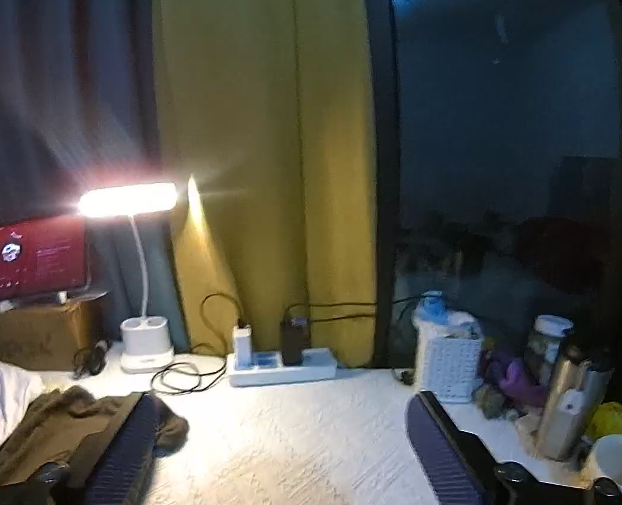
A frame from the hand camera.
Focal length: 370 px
### quick check: the white basket at (449,361) or the spot at pixel (122,254) closer to cam?
white basket at (449,361)

### Which of the spot at pixel (11,113) and the spot at pixel (472,417) is at the greater distance from the camera?
spot at pixel (11,113)

### Distance from the spot at pixel (122,254) to the spot at pixel (472,417), in millimetres?
667

### Tell me how far it is between the white basket at (449,361) and the spot at pixel (271,107). Report lengths in millimetres.
468

### how far is the spot at pixel (490,371) from the spot at pixel (294,96) in real life
Report lengths in millimetres.
540

### The spot at pixel (294,96) is how far from the camera, in millimetres?
535

